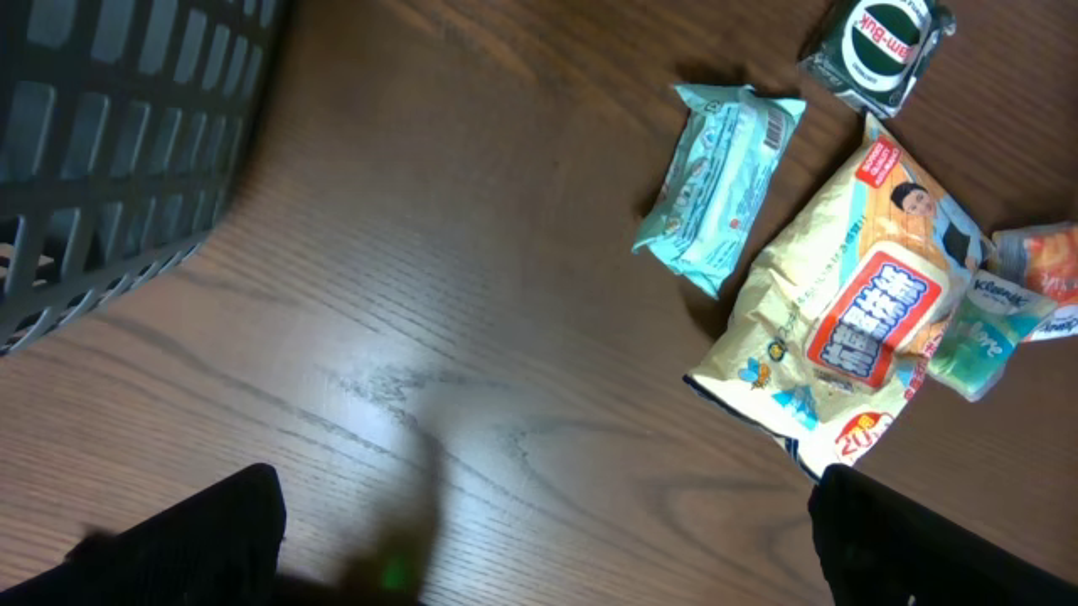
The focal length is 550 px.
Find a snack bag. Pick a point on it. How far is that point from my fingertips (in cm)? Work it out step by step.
Where the fingertips would meet: pixel (538, 497), depth ~ 9.5 cm
Snack bag: pixel (814, 364), depth ~ 32.1 cm
Forward = object depth - fingertip depth = 32.1 - 9.5 = 22.6 cm
Right of the fingertips ~ 16.0 cm
Down from the fingertips ~ 0.2 cm
Straight-line distance = sqrt(forward**2 + right**2 + down**2) = sqrt(22.6**2 + 16.0**2 + 0.2**2) = 27.7 cm
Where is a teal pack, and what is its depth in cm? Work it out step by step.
Position in the image: (738, 132)
Edges: (665, 265), (745, 85)
Size in pixels = sqrt((745 - 665)**2 + (265 - 85)**2) = 197 px
True size ~ 11.1 cm
Distance = focal length * true size / size in pixels = 550 * 11.1 / 197 = 31.0 cm
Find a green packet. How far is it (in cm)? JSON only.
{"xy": [873, 44], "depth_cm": 30.9}
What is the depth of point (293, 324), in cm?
34.3
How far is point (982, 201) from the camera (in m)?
0.36
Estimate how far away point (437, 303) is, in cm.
34.7
